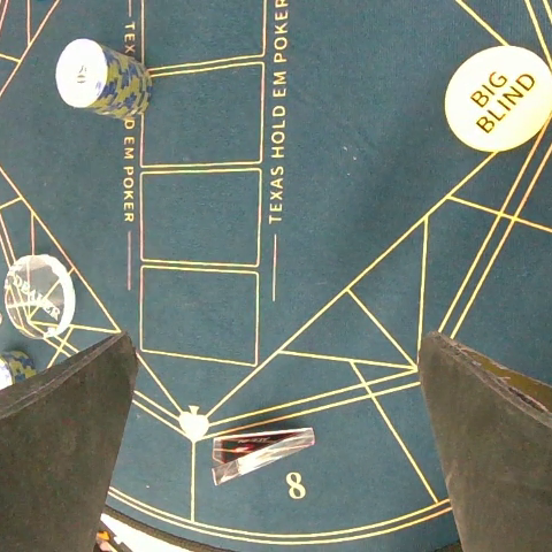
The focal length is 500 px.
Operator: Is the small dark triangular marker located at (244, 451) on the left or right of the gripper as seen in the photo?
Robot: left
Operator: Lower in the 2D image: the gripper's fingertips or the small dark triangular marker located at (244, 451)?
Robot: the small dark triangular marker located at (244, 451)
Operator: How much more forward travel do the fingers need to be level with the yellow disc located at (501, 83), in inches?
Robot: 5.9 inches
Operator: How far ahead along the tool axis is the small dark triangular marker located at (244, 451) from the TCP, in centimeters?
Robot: 2.8 centimeters
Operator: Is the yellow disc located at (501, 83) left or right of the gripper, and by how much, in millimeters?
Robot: 111 millimeters to the right
